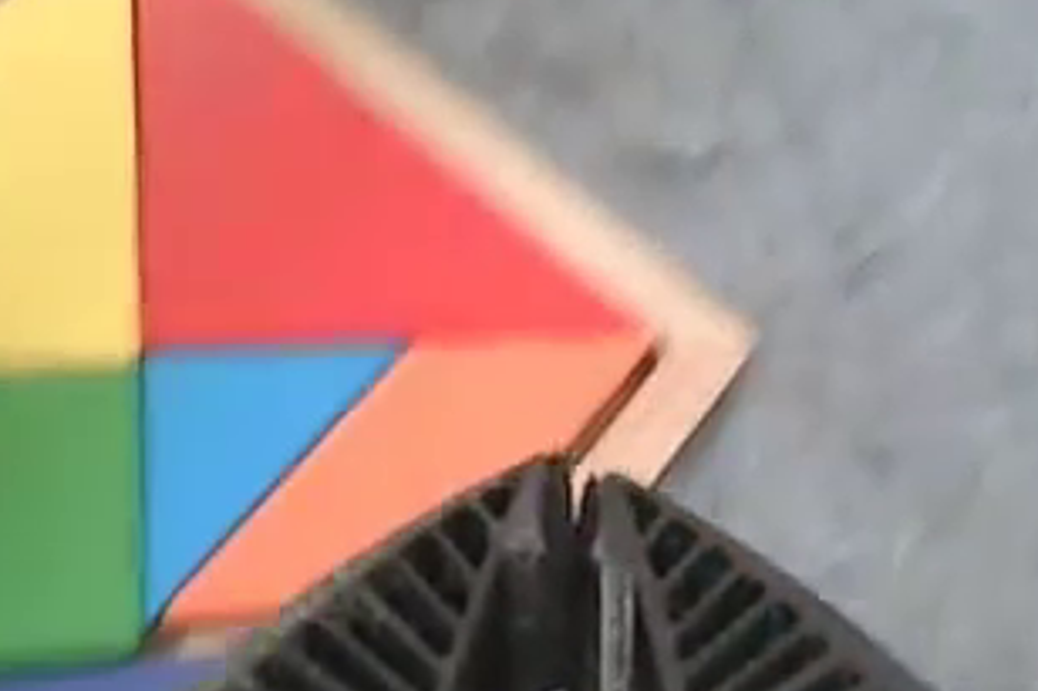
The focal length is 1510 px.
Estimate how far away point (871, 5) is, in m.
0.274
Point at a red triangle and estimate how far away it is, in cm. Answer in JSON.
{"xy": [301, 217], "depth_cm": 21.1}
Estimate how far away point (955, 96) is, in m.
0.271
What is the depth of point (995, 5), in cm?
28.3
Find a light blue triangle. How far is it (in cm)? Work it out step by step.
Location: (227, 416)
Edge pixels: (145, 364), (273, 484)
Apparent size = √((273 - 145)² + (484 - 364)²) = 175 px
Actual size ≈ 2.3 cm
Depth = focal length × actual size / apparent size = 1510 × 2.3 / 175 = 19.8 cm
